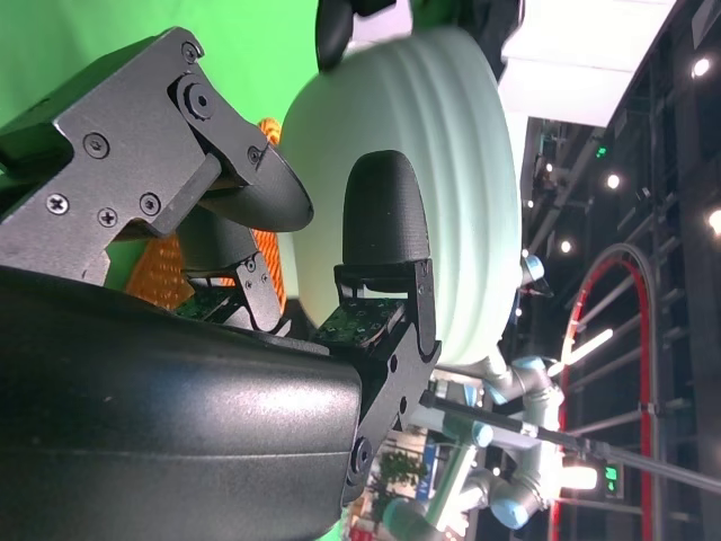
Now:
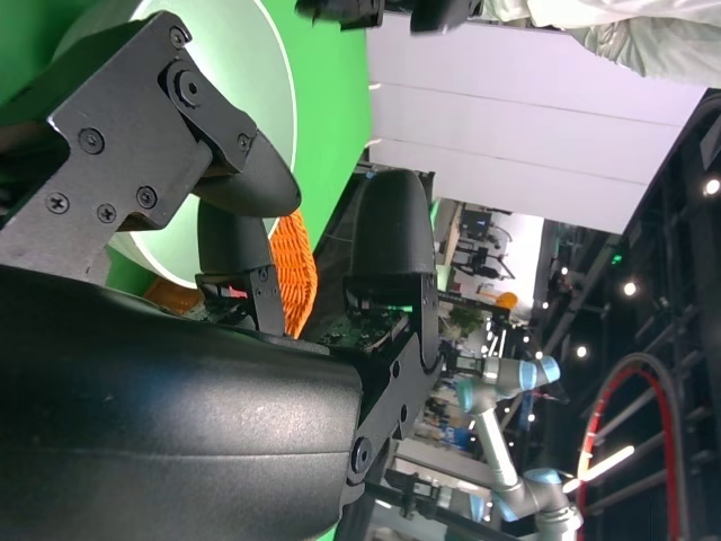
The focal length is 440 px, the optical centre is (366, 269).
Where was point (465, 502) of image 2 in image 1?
[460, 391]
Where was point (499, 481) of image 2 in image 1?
[490, 371]
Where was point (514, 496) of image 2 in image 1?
[503, 383]
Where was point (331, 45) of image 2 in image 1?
out of view
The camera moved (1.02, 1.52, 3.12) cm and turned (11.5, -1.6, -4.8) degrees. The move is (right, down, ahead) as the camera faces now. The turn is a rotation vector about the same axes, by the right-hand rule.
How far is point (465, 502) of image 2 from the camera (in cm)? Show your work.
Match in image 1: (460, 391)
Lens distortion: small
Corrected for the turn = (460, 391) rotated by (-11.5, 1.6, 4.8) degrees = (466, 503)
Parallax in x = 466 − 465 = 1 px, too small to triangulate
Estimated depth ≈ 133.9 cm
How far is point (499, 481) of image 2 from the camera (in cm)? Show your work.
Match in image 1: (490, 371)
Lens distortion: small
Corrected for the turn = (490, 371) rotated by (-11.5, 1.6, 4.8) degrees = (499, 483)
Parallax in y = 483 − 481 = 2 px, too small to triangulate
Estimated depth ≈ 146.2 cm
